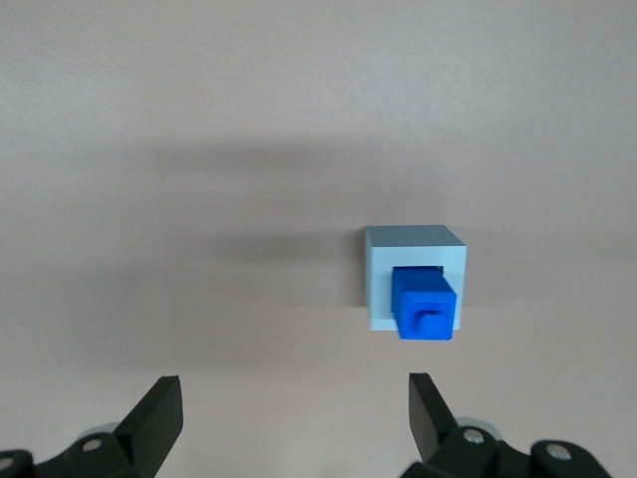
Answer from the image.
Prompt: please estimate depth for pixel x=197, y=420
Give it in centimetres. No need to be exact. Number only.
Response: 53

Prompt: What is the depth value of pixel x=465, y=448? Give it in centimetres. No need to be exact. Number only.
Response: 9

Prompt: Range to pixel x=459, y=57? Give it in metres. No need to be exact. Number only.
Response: 0.39

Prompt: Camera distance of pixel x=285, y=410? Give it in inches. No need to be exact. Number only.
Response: 20

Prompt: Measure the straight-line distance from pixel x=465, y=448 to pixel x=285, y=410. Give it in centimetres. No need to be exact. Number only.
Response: 47

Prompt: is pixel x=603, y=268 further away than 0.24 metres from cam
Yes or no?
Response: Yes

